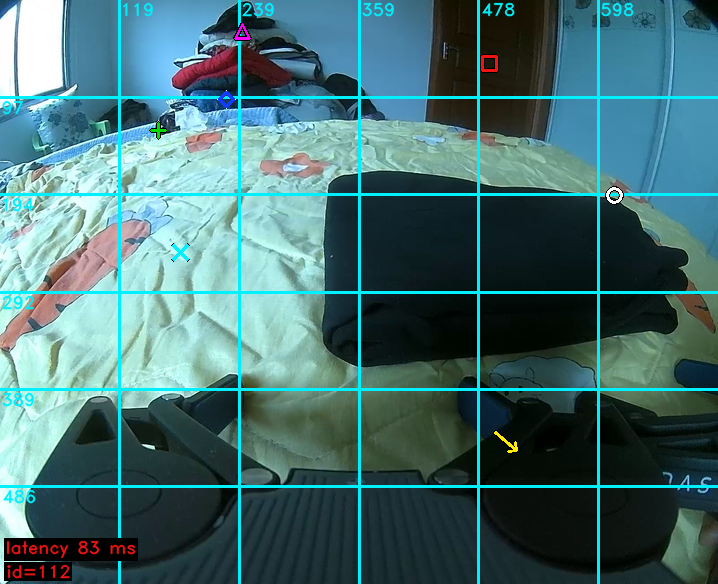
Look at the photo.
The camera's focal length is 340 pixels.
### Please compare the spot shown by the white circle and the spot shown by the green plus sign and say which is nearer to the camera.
The spot shown by the white circle.

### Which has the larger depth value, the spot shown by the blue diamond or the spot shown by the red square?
It would be the spot shown by the red square.

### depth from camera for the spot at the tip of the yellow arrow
The camera is 2.7 inches from the spot at the tip of the yellow arrow.

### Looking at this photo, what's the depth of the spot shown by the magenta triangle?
That's 59.5 inches.

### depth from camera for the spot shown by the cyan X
Approximately 9.5 inches.

